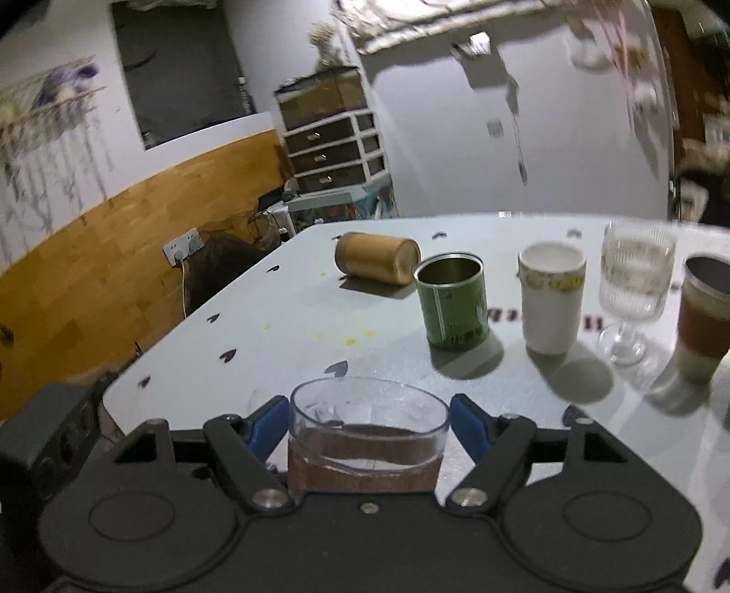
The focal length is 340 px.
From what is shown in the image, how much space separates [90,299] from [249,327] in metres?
0.786

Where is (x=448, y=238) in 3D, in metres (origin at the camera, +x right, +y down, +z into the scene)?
(0.135, -0.140, 0.587)

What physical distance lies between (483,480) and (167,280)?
126.6 cm

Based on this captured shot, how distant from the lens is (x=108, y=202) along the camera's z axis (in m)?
0.827

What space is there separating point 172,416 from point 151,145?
3.672 feet

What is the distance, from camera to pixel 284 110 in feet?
3.704

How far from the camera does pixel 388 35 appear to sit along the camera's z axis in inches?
35.08

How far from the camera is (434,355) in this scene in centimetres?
34.9

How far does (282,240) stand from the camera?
4.107 feet

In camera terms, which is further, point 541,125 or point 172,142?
point 172,142

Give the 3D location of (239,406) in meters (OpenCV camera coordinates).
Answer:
(-0.152, 0.102, 0.357)

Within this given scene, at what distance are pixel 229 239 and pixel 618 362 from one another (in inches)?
42.62

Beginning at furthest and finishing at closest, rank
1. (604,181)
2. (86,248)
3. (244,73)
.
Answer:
(244,73) → (604,181) → (86,248)

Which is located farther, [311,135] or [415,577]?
[311,135]

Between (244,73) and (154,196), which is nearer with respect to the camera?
(154,196)

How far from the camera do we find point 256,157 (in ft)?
4.388

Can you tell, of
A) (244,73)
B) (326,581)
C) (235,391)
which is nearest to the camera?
(326,581)

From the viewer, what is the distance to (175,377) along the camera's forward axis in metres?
0.438

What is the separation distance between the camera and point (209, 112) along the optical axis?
1164 millimetres

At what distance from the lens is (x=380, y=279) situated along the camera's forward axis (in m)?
0.491

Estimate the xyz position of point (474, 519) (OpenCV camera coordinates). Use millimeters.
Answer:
(18, 36, 51)

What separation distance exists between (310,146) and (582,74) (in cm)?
100.5

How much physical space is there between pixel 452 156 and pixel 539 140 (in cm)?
33.4
